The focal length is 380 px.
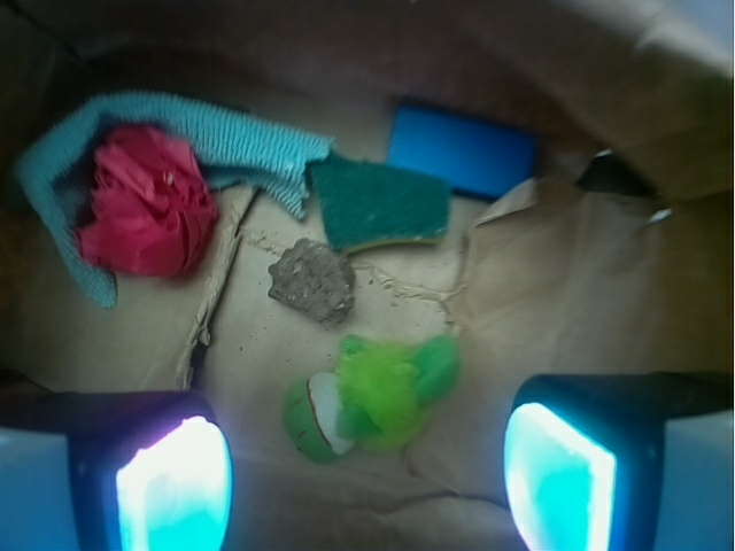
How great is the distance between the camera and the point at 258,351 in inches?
7.09

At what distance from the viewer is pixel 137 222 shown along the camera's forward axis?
0.136 meters

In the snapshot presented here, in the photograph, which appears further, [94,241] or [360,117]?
[360,117]

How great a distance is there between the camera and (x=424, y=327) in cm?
18.4

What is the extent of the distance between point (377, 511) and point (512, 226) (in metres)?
0.147

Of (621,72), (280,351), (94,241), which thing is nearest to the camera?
(621,72)

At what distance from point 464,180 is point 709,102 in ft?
0.325

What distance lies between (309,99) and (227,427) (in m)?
0.160

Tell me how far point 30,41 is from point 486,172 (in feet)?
0.656

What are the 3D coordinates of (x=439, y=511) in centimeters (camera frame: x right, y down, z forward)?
(4.1, 10.7, 17.0)

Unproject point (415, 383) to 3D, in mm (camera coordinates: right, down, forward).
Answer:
(27, 42, 154)

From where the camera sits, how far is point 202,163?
15.7 centimetres

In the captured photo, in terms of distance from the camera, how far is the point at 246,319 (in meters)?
0.181

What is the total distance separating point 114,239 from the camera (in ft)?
0.440

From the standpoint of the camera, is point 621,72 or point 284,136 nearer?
point 621,72

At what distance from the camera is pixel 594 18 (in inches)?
3.50

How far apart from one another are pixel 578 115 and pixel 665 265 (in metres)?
0.075

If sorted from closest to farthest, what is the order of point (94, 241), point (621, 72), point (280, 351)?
point (621, 72) → point (94, 241) → point (280, 351)

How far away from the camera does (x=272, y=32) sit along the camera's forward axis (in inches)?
6.05

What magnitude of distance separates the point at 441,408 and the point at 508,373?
0.036m

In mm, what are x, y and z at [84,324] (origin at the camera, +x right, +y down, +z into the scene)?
(-127, 21, 175)

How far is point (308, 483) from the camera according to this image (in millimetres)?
172
